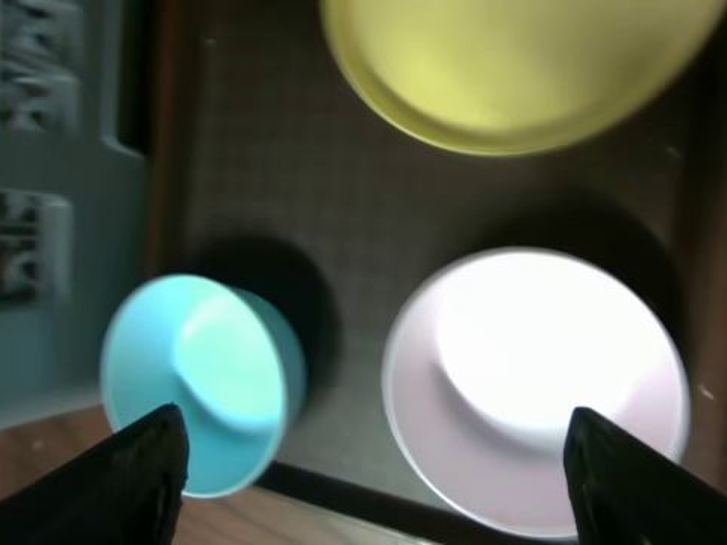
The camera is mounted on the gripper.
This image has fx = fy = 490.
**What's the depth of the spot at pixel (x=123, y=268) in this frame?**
0.319 meters

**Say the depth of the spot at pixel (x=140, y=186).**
0.322 meters

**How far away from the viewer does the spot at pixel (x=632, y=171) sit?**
0.228 meters

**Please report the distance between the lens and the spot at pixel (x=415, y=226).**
0.265 meters

